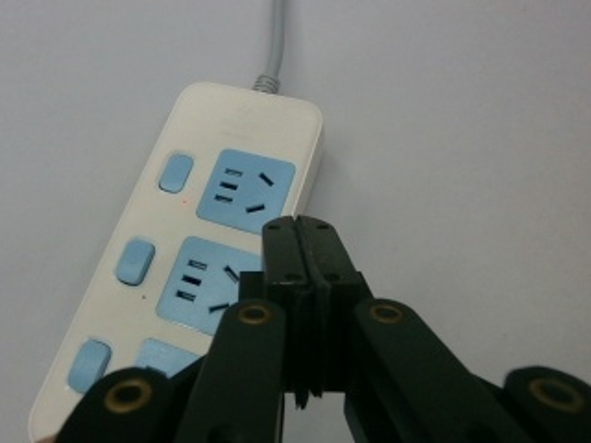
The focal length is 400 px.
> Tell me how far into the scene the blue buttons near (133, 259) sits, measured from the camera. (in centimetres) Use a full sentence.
Relative to the camera, the blue buttons near (133, 259) sits at a depth of 15.5 centimetres.
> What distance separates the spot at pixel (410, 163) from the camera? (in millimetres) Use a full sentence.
From the lens, the spot at pixel (410, 163) is about 202 millimetres away.
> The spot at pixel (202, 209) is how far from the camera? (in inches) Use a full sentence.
The camera sees the spot at pixel (202, 209) at a depth of 6.5 inches.
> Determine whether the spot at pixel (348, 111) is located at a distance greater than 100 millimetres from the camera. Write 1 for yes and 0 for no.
1
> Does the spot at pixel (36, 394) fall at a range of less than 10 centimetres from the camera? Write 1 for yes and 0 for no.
0
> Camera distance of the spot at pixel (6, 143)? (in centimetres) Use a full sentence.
Relative to the camera, the spot at pixel (6, 143) sits at a depth of 21.9 centimetres.
